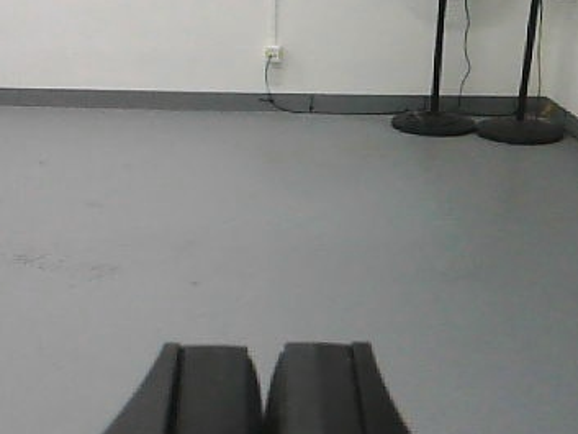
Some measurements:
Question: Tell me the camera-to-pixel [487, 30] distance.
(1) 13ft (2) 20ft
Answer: (1) 13ft

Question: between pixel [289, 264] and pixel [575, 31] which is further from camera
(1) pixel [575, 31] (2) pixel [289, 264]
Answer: (1) pixel [575, 31]

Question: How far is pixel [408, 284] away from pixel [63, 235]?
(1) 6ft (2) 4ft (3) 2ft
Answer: (2) 4ft

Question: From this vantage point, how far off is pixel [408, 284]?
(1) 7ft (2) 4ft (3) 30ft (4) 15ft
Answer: (1) 7ft

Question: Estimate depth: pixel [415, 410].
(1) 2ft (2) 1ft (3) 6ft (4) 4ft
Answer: (3) 6ft

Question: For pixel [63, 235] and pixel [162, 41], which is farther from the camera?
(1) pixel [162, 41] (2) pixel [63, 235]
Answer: (1) pixel [162, 41]

